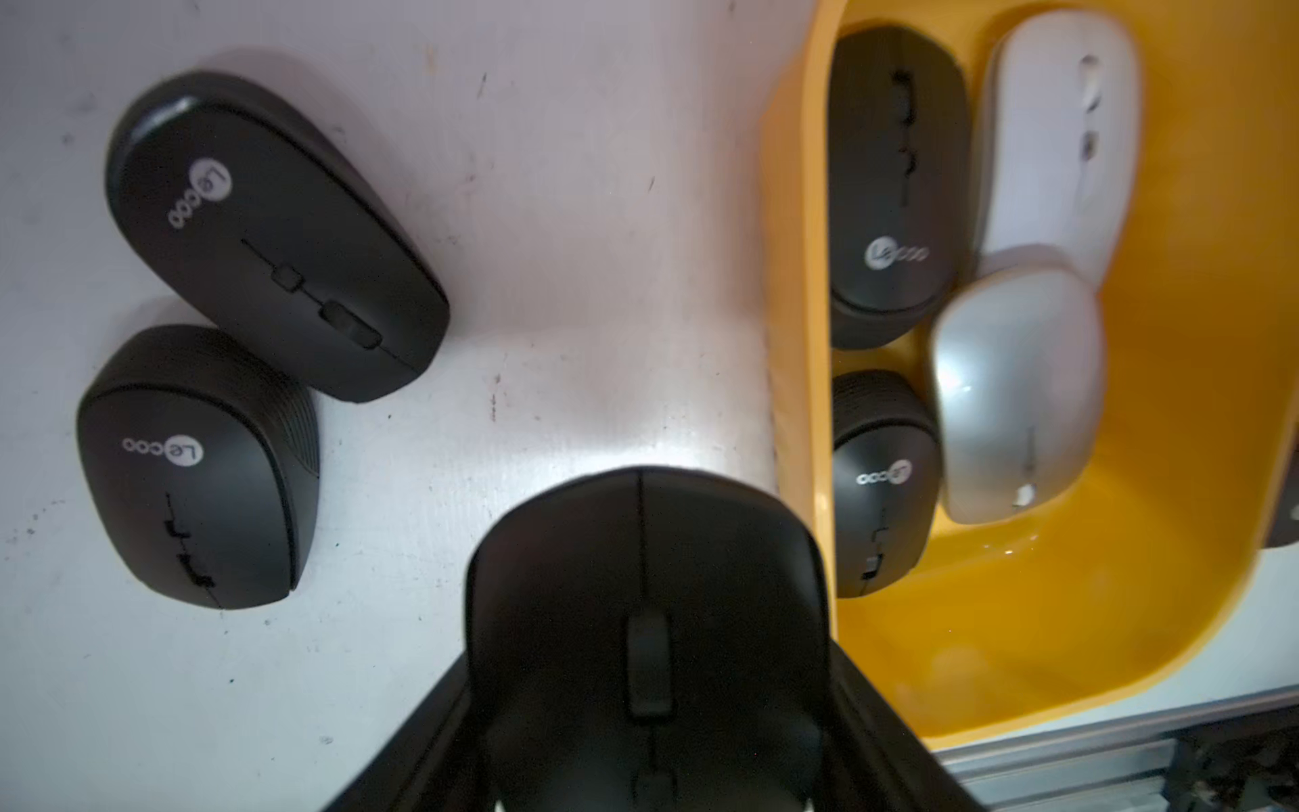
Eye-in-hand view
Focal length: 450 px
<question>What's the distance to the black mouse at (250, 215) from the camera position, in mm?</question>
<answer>approximately 124mm</answer>
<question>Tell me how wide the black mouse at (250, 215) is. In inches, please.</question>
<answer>approximately 2.3in</answer>
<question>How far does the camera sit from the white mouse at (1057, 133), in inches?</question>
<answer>approximately 5.9in</answer>
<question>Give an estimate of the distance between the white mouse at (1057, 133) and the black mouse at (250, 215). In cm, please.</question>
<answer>approximately 24.9cm</answer>
